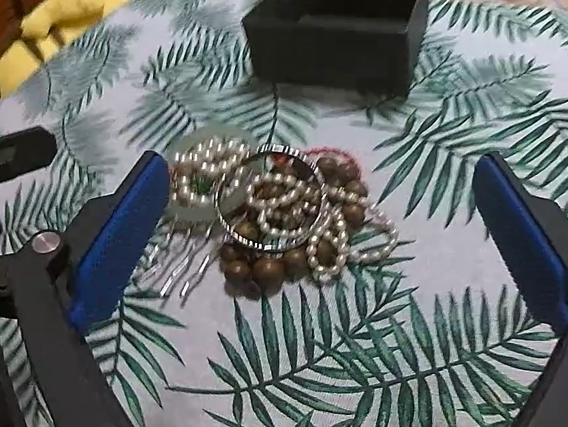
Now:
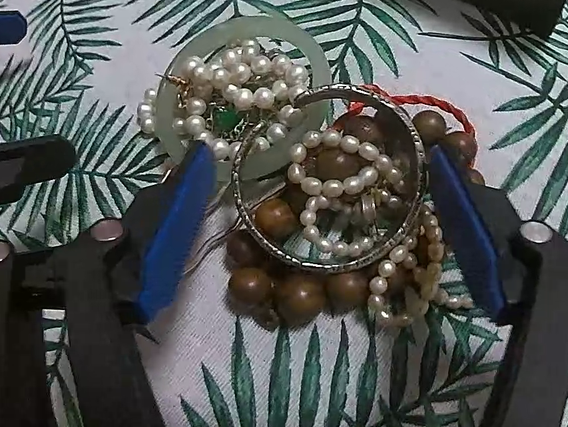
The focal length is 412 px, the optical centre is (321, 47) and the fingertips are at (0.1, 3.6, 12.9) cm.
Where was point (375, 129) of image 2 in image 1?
[291, 170]
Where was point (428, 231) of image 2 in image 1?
[334, 217]
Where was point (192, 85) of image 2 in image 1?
[179, 169]
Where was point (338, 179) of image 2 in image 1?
[275, 198]
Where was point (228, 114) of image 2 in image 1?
[204, 182]
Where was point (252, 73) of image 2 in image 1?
[214, 156]
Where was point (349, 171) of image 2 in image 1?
[281, 194]
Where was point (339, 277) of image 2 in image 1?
[288, 253]
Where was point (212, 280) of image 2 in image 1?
[214, 279]
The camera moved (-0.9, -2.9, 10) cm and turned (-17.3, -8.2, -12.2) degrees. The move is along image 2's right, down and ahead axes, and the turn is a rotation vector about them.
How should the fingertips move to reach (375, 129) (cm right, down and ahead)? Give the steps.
Same point in image 1: (291, 170)
Lens distortion: small
With the camera's turn undone = (291, 170) rotated by (17.3, 8.2, 12.2) degrees = (339, 40)
Parallax in y = 40 - 129 = -89 px
Pixels from centre = 40 - 47 = -7 px
Depth = (focal length * move down - pixels from centre * move ahead) / parallax = (412 * (-2.9) - (-7) * 10) / (-89) = (-1194.8 - (-70)) / (-89) = -1124.8 / (-89) = 12.6 cm
Right of the camera = (x - centre x) * depth / focal length = (375 - 321) * 12.6 / 412 = 1.7 cm
Down from the camera = (y - centre y) * depth / focal length = (129 - 47) * 12.6 / 412 = 2.5 cm
From the fingertips = (right, down, depth) - fingertips = (1.7, 2.5, 12.6) - (0.1, 3.6, 12.9) = (1.6, -1.1, -0.3) cm
Between the fingers? maybe
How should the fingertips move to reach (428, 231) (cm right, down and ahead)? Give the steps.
Same point in image 1: (334, 217)
Lens distortion: significant, but it mostly cancels in the depth
With the camera's turn undone = (334, 217) rotated by (17.3, 8.2, 12.2) degrees = (369, 91)
Parallax in y = 91 - 231 = -140 px
Pixels from centre = 91 - 47 = 44 px
Depth = (focal length * move down - pixels from centre * move ahead) / parallax = (412 * (-2.9) - 44 * 10) / (-140) = (-1194.8 - 440) / (-140) = -1634.8 / (-140) = 11.7 cm
Right of the camera ≈ 3.3 cm
Down from the camera ≈ 5.7 cm
From the fingertips = (right, down, depth) - fingertips = (3.3, 5.7, 11.7) - (0.1, 3.6, 12.9) = (3.2, 2.1, -1.2) cm
Between the fingers? maybe
